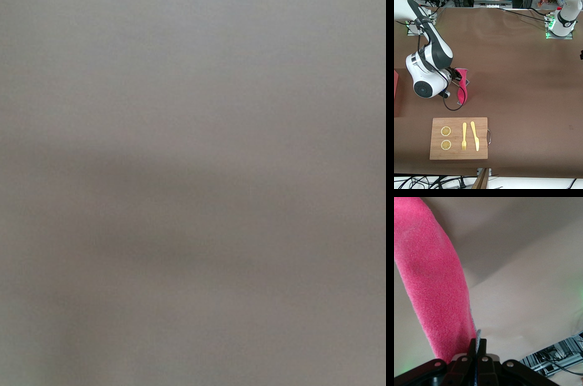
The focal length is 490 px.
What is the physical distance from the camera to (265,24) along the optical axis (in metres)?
0.53

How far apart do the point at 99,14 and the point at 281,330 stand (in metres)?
0.44

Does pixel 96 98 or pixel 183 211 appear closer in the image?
pixel 96 98

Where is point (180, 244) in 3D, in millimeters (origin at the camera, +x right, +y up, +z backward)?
(-15, -64, -597)

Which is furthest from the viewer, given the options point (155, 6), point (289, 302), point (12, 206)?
point (289, 302)

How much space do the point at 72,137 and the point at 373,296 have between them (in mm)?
428

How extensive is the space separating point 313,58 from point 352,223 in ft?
0.66

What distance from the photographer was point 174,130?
21.94 inches

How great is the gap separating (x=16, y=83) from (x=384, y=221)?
0.46 metres

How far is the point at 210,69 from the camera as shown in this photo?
538mm

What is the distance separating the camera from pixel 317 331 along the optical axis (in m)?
0.64

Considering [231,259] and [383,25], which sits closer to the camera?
[383,25]

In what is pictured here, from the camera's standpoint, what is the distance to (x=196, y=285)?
61.3 cm

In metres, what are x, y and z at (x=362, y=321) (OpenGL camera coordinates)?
(0.225, -0.171, -0.633)

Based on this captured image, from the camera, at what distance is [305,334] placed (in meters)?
0.64

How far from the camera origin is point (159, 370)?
0.65 metres

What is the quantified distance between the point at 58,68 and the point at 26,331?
1.119ft

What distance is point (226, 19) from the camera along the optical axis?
20.64 inches

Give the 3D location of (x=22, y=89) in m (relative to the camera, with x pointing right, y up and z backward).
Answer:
(-0.190, 0.114, -0.542)

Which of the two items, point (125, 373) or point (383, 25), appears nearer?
point (383, 25)

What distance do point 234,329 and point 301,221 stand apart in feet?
0.56

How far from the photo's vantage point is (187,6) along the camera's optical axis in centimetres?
52.0

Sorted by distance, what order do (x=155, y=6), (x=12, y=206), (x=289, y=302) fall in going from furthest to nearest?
(x=289, y=302) → (x=12, y=206) → (x=155, y=6)
